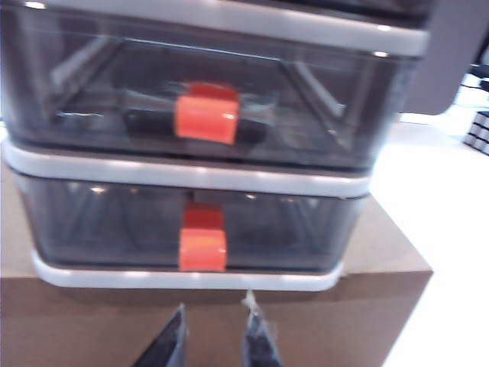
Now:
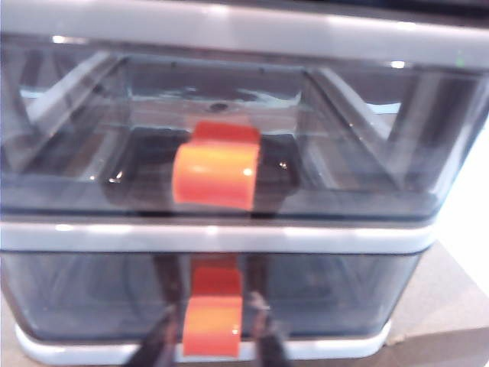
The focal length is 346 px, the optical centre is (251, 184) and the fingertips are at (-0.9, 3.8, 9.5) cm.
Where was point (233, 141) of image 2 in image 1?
[219, 97]
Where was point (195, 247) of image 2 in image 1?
[188, 183]
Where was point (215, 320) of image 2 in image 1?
[205, 242]
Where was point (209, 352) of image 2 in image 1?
[201, 267]
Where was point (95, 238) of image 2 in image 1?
[109, 170]
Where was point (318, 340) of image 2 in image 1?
[283, 274]
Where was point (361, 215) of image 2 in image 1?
[313, 164]
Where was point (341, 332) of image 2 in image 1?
[301, 268]
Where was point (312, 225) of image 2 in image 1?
[277, 170]
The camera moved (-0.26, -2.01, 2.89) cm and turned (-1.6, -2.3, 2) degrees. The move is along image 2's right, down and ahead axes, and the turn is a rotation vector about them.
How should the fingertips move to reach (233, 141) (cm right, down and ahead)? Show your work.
Same point in image 1: (219, 97)
Lens distortion: small
Without the rotation = (219, 97) rotated by (1.6, 2.3, -2) degrees = (230, 88)
Shift in y = 88 − 141 = -53 px
Pixels from centre = 88 − 184 = -96 px
Depth = (focal length × move down − pixels from centre × move ahead) ÷ shift = (346 × (-2.01) − (-96) × 2.89) ÷ (-53) = (-695.46 − (-277.44)) ÷ (-53) = -418.02 ÷ (-53) = 7.9 cm
Right of the camera = (x − centre x) × depth ÷ focal length = (233 − 251) × 7.9 ÷ 346 = -0.4 cm
Down from the camera = (y − centre y) × depth ÷ focal length = (141 − 184) × 7.9 ÷ 346 = -1.0 cm
From the fingertips = (right, down, depth) − fingertips = (-0.4, -1.0, 7.9) − (-0.9, 3.8, 9.5) = (0.5, -4.8, -1.6) cm
Between the fingers? no
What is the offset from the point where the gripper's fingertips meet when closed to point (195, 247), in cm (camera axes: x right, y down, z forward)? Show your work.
Same point in image 1: (188, 183)
Lens distortion: small
Without the rotation = (188, 183) rotated by (1.6, 2.3, -2) degrees = (202, 175)
Shift in y = 175 − 247 = -72 px
Pixels from centre = 175 − 184 = -9 px
Depth = (focal length × move down − pixels from centre × move ahead) ÷ shift = (346 × (-2.01) − (-9) × 2.89) ÷ (-72) = (-695.46 − (-26.01)) ÷ (-72) = -669.45 ÷ (-72) = 9.3 cm
Right of the camera = (x − centre x) × depth ÷ focal length = (195 − 251) × 9.3 ÷ 346 = -1.5 cm
Down from the camera = (y − centre y) × depth ÷ focal length = (247 − 184) × 9.3 ÷ 346 = 1.7 cm
From the fingertips = (right, down, depth) − fingertips = (-1.5, 1.7, 9.3) − (-0.9, 3.8, 9.5) = (-0.6, -2.1, -0.2) cm
Between the fingers? no
